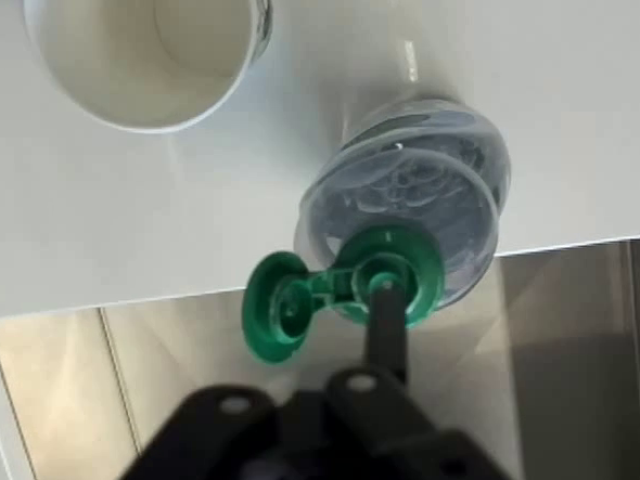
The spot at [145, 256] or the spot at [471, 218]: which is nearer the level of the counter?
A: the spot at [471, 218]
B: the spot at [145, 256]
B
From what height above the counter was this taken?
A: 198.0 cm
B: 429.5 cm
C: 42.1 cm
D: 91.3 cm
C
